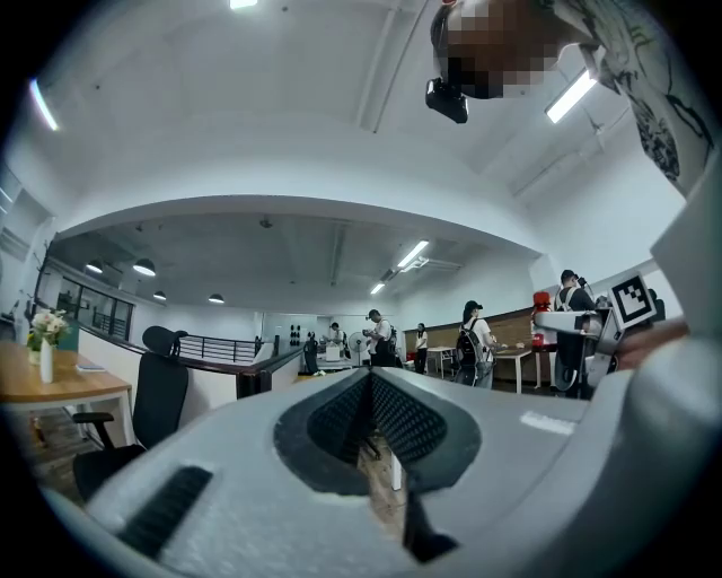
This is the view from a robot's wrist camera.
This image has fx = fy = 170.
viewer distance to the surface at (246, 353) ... 227.7 in
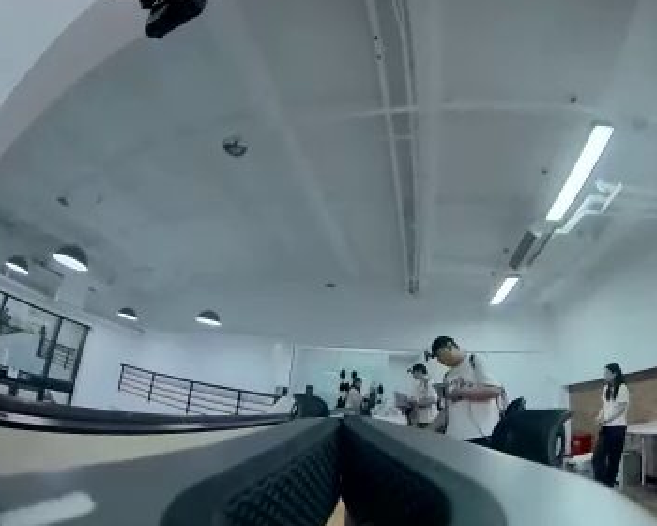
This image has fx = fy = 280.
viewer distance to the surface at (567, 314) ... 166.1 in
